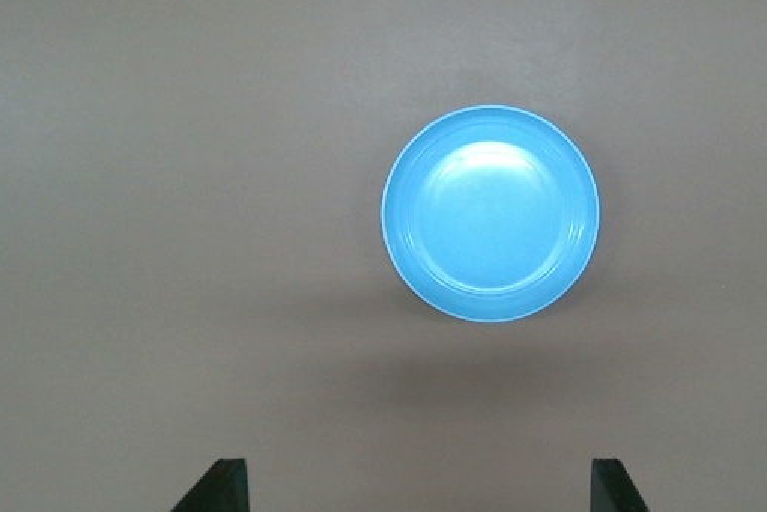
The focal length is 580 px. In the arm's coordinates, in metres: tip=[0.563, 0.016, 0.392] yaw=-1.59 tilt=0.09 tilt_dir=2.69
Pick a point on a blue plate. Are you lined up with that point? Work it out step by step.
Blue plate: at (491, 214)
Spot straight below the gripper: (461, 247)
Gap right in the picture ≈ 0.028 m
Gap up in the picture ≈ 0.031 m
Picture right, in the arm's axes = (cos(yaw), sin(yaw)) = (cos(-1.59), sin(-1.59)) = (-0.019, -1.000)
Picture up, in the arm's axes = (-sin(yaw), cos(yaw)) = (1.000, -0.019)
Move = gap right · picture right + gap up · picture up = 0.028 · (-0.019, -1.000) + 0.031 · (1.000, -0.019) = (0.030, -0.029) m
New position = tip + move = (0.563, 0.016) + (0.030, -0.029) = (0.593, -0.013) m
Length of the move = √(0.030² + (-0.029)²) = 0.042 m
Lined up (within 0.02 m)? 0.042 ≥ 0.02, so no
